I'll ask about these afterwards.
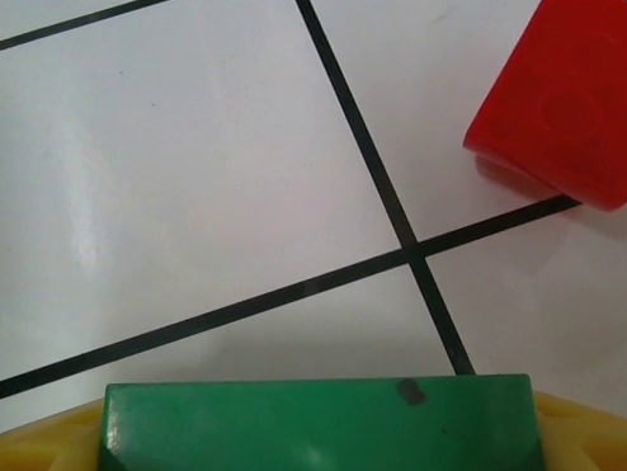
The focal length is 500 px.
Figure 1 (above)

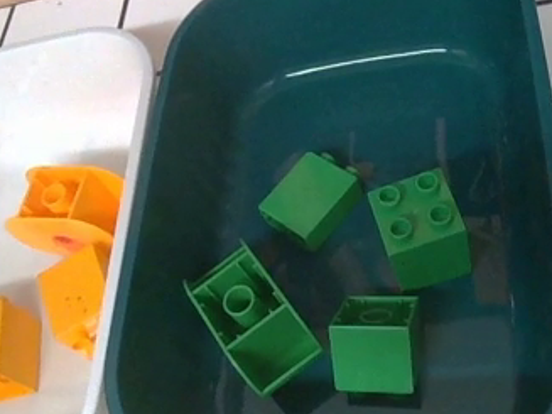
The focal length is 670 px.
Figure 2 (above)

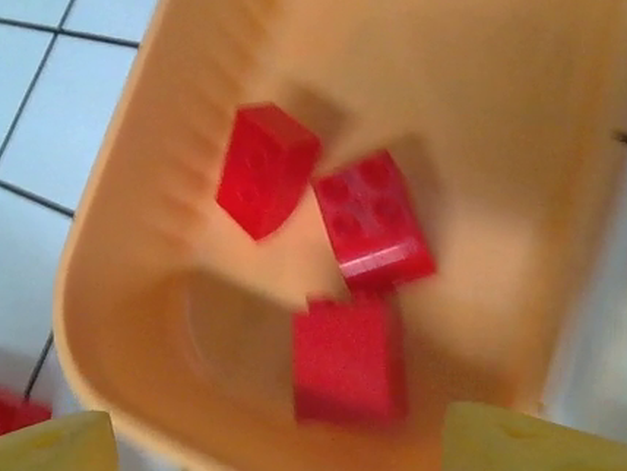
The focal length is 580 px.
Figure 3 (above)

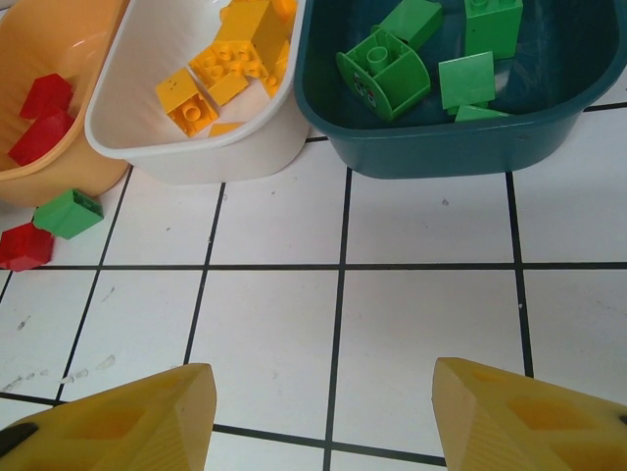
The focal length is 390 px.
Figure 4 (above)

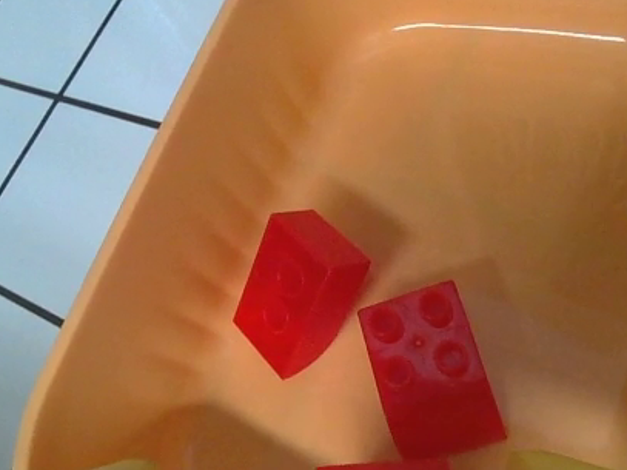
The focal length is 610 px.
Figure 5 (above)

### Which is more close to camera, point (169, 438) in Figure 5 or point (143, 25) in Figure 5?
Point (169, 438) in Figure 5

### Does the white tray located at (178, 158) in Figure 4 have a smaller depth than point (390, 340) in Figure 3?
No

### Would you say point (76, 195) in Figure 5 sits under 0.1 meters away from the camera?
No

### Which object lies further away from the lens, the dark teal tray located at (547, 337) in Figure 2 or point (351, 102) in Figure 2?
Point (351, 102) in Figure 2

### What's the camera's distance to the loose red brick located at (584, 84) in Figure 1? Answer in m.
0.104 meters

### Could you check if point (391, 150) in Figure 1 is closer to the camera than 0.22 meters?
Yes

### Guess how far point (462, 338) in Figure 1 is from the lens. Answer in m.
0.109 meters

